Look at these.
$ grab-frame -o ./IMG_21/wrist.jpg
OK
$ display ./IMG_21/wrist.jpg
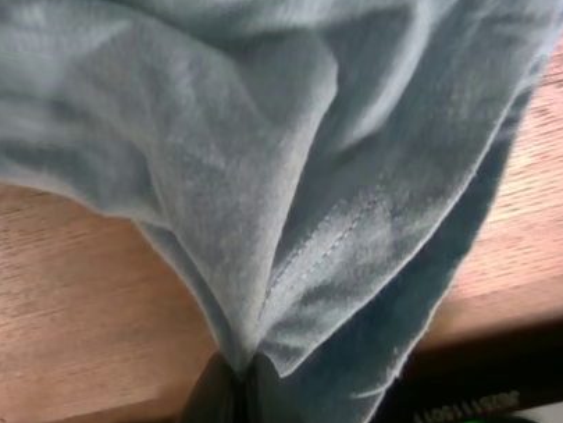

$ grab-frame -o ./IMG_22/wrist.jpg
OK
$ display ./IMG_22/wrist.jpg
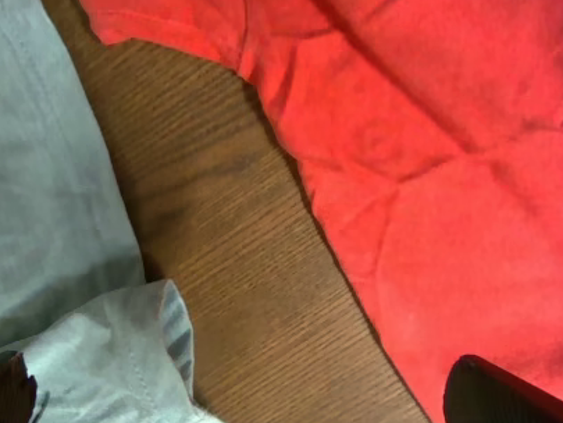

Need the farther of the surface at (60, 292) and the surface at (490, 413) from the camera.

surface at (60, 292)

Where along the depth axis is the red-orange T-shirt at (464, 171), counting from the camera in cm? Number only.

18.8

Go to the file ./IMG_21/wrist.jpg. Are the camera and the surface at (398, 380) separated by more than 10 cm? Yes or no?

Yes

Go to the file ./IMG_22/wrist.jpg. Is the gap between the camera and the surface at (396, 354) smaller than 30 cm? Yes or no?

Yes

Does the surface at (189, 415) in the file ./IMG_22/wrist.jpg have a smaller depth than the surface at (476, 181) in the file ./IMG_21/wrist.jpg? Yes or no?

No

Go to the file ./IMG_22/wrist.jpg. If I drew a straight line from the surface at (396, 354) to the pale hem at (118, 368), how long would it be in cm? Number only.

11.7

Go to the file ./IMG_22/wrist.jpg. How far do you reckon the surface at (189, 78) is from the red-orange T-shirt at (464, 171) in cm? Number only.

11.7

